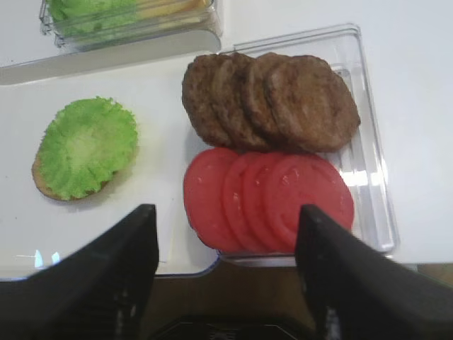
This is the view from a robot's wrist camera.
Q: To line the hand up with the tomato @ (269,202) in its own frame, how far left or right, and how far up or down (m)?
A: Right by 0.034 m, then down by 0.064 m.
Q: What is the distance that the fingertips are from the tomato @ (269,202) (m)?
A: 0.155 m.
